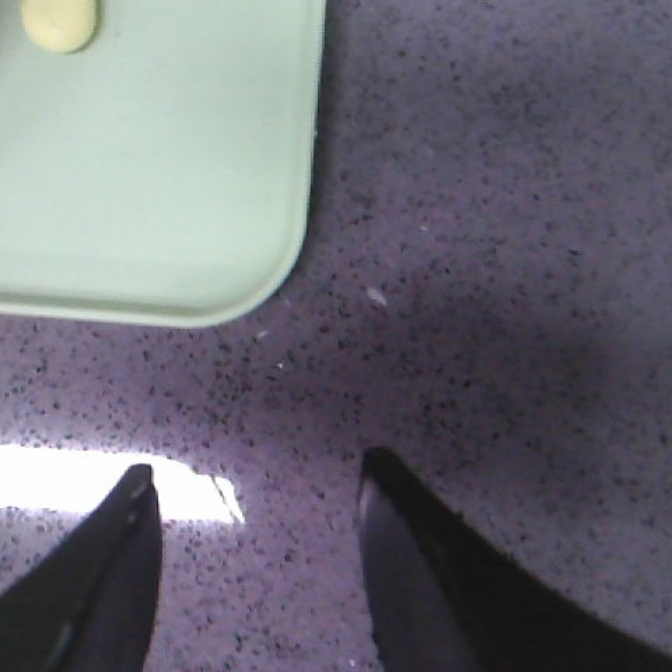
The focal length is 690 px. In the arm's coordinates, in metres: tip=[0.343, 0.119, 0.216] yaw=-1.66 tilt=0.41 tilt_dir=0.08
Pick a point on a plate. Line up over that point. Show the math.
Plate: pixel (122, 181)
Spot straight below the gripper: (291, 436)
Error right in the picture ≈ -0.050 m
Error up in the picture ≈ 0.081 m
Picture right, in the arm's axes = (cos(yaw), sin(yaw)) = (cos(-1.66), sin(-1.66)) = (-0.089, -0.996)
Picture up, in the arm's axes = (-sin(yaw), cos(yaw)) = (0.996, -0.089)
Move = error right × picture right + error up × picture up = -0.050 × (-0.089, -0.996) + 0.081 × (0.996, -0.089) = (0.085, 0.043) m
Target = tip + move = (0.343, 0.119) + (0.085, 0.043) = (0.428, 0.162) m
Length of the move = √(0.085² + 0.043²) = 0.095 m
Lined up before the move (within 0.02 m)? 0.095 ≥ 0.02, so no
